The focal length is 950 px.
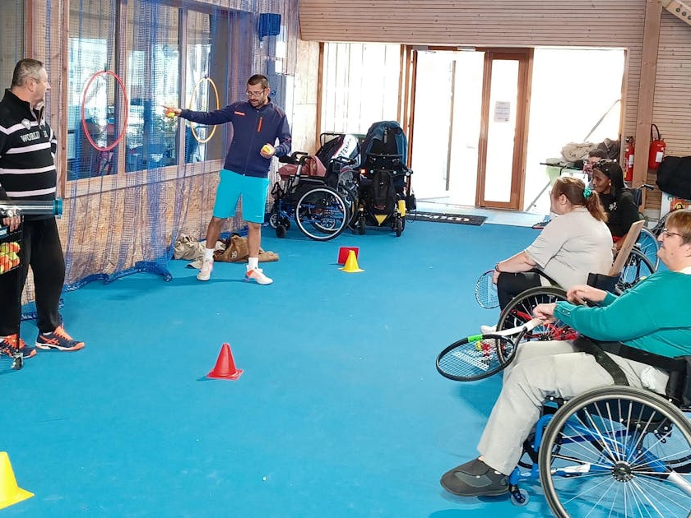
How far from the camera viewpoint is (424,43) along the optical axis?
36.2ft

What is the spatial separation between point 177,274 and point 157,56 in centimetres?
165

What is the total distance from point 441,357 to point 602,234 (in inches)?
48.4

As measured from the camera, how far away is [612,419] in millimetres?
3240

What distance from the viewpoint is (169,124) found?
7650 millimetres

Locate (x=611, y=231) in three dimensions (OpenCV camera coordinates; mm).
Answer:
(1709, -177, 6149)

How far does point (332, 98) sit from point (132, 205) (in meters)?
5.34

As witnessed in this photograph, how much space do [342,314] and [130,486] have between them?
2.92 m

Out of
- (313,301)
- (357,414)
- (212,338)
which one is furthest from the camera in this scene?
(313,301)

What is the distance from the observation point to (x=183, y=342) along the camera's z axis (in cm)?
541

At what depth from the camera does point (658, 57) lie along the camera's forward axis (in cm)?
1023

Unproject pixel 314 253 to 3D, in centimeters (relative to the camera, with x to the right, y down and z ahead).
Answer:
(-28, -5, 849)

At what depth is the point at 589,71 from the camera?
40.7 feet

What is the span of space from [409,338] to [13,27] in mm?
3044

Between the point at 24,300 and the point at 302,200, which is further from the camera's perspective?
the point at 302,200

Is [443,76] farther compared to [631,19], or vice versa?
[443,76]

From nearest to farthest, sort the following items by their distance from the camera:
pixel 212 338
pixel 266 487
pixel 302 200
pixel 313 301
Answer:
pixel 266 487 < pixel 212 338 < pixel 313 301 < pixel 302 200

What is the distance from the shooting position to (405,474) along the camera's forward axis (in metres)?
3.72

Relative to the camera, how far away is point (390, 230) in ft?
32.4

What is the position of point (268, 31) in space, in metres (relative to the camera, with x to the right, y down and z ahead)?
(-0.74, -2.18, 9.10)

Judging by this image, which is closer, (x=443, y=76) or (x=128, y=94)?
(x=128, y=94)

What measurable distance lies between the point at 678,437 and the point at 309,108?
7957 mm

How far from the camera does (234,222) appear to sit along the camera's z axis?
9329mm
